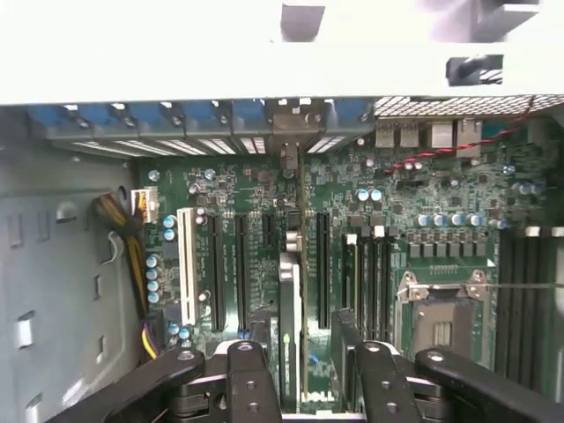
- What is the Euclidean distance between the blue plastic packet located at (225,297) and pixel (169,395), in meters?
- No blue plastic packet in this image
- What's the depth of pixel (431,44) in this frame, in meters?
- 0.110 metres
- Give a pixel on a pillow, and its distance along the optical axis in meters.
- Not in the image
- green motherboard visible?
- Yes
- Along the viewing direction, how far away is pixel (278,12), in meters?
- 0.266 metres
